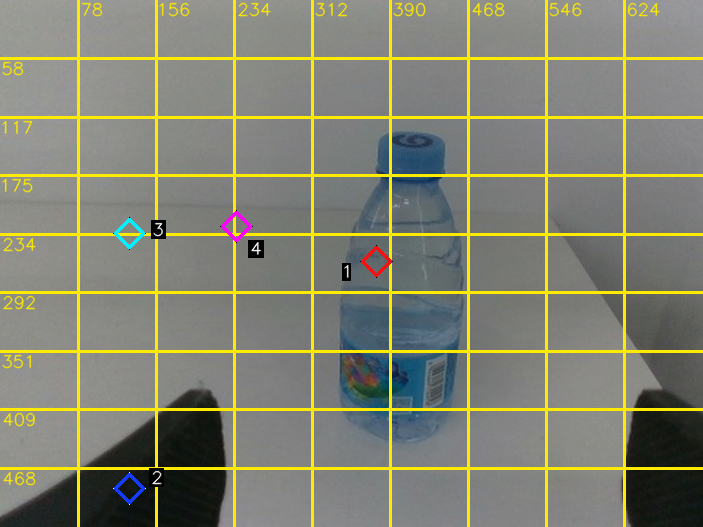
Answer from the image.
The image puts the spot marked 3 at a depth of 58.9 cm.
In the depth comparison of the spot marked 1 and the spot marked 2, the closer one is the spot marked 2.
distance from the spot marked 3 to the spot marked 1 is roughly 33.5 cm
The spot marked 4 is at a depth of 61.4 cm.
